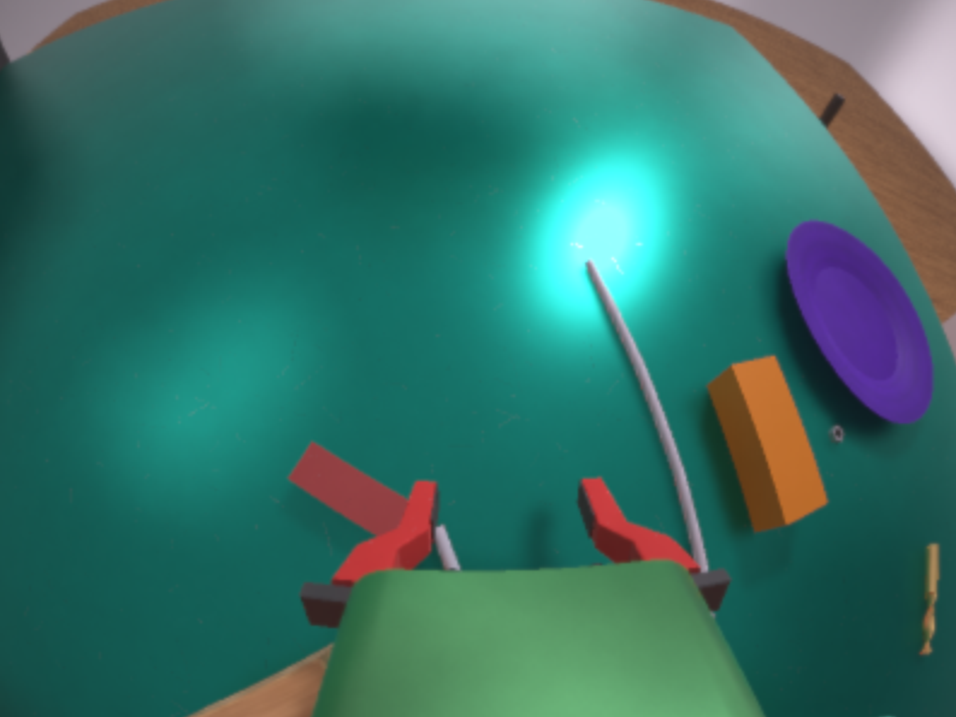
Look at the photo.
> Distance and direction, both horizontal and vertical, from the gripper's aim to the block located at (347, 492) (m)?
left by 0.066; down by 0.010
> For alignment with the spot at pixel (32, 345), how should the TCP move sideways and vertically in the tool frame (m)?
left by 0.310; up by 0.046
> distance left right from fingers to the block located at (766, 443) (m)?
right by 0.131
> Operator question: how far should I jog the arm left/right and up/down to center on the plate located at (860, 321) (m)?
right by 0.292; up by 0.047
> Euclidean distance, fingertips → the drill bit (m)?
0.323
